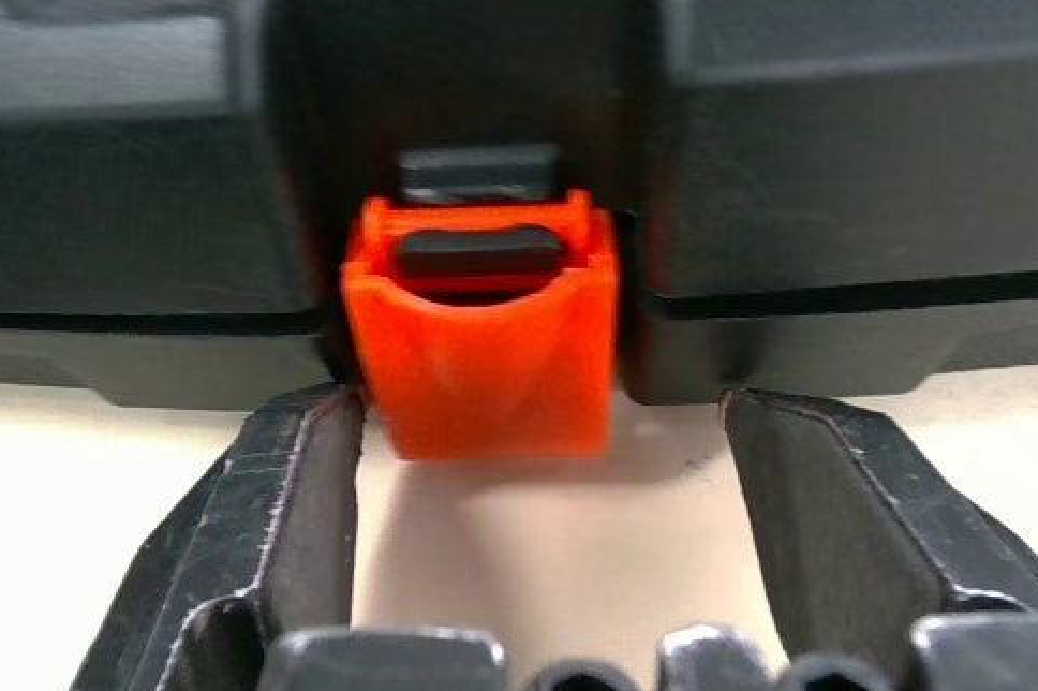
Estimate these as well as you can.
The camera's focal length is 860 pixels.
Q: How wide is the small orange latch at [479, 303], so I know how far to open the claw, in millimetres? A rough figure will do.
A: 26 millimeters
